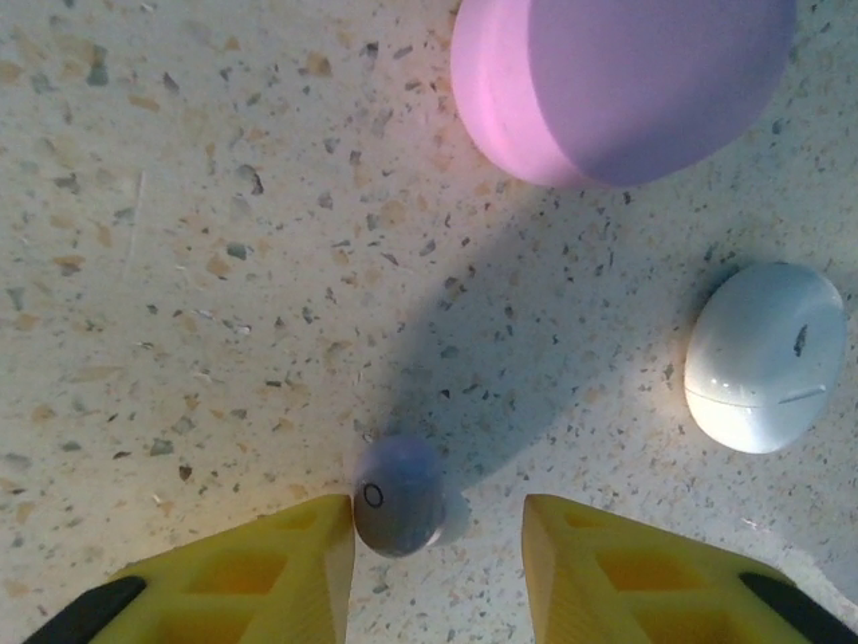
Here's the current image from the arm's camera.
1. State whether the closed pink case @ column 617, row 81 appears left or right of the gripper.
Right
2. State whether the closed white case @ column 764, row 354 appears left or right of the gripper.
Right
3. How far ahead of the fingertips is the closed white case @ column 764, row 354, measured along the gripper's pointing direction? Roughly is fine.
Approximately 4 centimeters
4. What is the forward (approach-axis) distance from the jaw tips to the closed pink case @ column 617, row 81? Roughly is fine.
Approximately 1 centimeter
